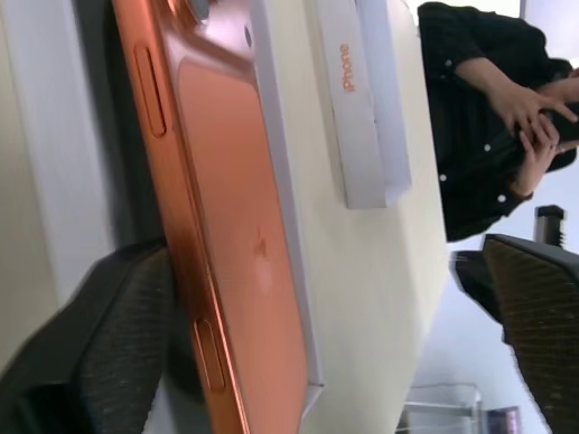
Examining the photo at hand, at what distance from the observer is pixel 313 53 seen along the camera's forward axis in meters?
0.292

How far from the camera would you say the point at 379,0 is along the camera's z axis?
15.51 inches

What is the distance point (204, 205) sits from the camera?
0.307 ft

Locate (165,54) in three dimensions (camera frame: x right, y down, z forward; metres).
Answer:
(-0.026, -0.034, 0.091)

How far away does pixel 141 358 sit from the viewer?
0.247 feet

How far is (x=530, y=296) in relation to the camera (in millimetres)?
82

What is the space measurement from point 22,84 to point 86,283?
50 mm

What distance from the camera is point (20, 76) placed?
9.2 centimetres

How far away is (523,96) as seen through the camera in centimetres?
88.1

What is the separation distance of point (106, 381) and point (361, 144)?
0.918ft

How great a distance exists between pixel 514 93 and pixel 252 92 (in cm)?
89.8

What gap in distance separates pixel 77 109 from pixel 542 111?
96.6 centimetres

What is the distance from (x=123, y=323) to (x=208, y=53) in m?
0.074

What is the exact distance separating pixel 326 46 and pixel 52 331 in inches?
11.36

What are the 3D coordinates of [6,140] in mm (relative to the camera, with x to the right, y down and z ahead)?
(-58, -16, 90)

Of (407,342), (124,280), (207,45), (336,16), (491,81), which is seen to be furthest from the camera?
(491,81)

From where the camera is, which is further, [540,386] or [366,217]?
[366,217]

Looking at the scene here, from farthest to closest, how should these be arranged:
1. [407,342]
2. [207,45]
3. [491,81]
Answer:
[491,81] → [407,342] → [207,45]

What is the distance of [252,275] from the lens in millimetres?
118

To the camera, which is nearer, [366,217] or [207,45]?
[207,45]

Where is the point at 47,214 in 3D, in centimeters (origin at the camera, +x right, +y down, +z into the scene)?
(-5.1, -0.1, 9.4)

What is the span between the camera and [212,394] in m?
0.097

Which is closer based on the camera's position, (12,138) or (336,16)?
(12,138)
